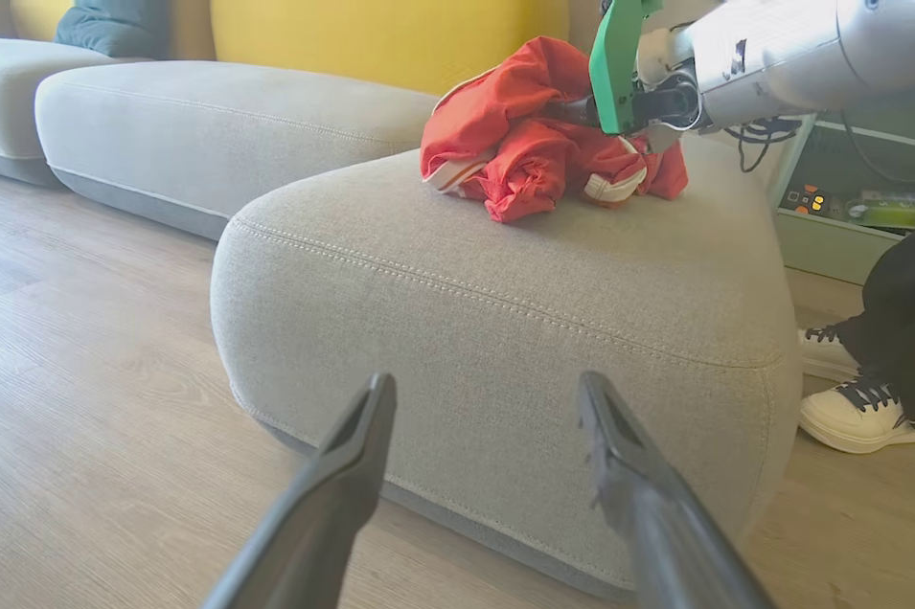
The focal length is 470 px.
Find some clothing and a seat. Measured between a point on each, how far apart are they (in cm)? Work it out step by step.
Clothing: pixel (542, 144), depth ≈ 39.8 cm
Seat: pixel (503, 305), depth ≈ 37.1 cm
Offset across the image ≈ 14.2 cm
Depth offset = 39.8 - 37.1 = 2.7 cm
Straight-line distance = sqrt(offset across the image^2 + depth offset^2) = sqrt(14.2^2 + 2.7^2) = 14.5 cm
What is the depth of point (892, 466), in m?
0.761
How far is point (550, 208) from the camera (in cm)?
42.6
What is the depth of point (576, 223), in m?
0.437
